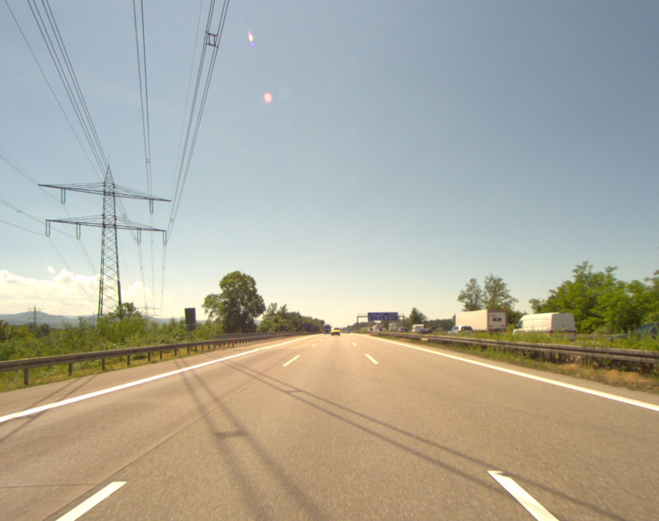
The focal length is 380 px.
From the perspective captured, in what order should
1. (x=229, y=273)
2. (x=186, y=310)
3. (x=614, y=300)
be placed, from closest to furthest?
1. (x=186, y=310)
2. (x=614, y=300)
3. (x=229, y=273)

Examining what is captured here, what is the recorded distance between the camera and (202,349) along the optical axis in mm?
28997

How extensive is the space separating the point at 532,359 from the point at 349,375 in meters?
7.65

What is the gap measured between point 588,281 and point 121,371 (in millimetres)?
53243

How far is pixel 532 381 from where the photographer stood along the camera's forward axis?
1009 centimetres

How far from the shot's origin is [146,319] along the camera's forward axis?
31.6 metres

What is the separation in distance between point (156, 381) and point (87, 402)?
3.22 m

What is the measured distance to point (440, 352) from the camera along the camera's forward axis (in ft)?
70.5

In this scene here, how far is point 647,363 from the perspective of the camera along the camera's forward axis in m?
8.99

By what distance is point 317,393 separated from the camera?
9181 millimetres

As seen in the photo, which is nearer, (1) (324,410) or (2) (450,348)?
(1) (324,410)

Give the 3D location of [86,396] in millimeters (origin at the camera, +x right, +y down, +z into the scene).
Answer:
(-6336, 3549, 9538)

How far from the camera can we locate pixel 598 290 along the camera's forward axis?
4504 cm

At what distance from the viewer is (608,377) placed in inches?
386

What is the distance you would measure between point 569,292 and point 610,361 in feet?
145

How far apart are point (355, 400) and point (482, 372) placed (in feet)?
20.4

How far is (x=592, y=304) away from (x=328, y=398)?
49698 mm

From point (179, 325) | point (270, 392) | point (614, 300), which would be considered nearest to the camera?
point (270, 392)

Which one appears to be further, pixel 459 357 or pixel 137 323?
pixel 137 323

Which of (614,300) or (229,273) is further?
(229,273)

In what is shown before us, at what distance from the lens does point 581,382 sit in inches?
391

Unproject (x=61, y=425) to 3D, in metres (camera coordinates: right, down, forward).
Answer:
(-4.93, 3.01, 6.65)

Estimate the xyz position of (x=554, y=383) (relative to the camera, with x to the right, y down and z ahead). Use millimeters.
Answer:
(6059, 3304, 9754)
